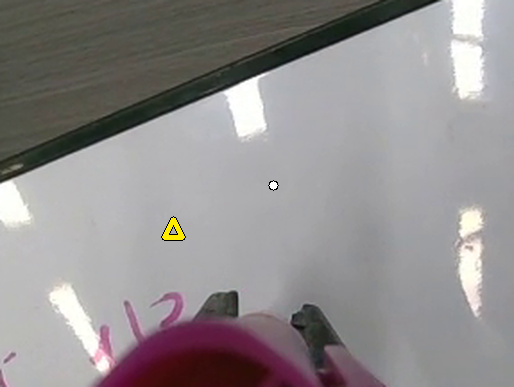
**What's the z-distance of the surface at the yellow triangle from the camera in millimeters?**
196

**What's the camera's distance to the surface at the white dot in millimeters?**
189

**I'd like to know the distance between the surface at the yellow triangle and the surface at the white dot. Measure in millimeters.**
31

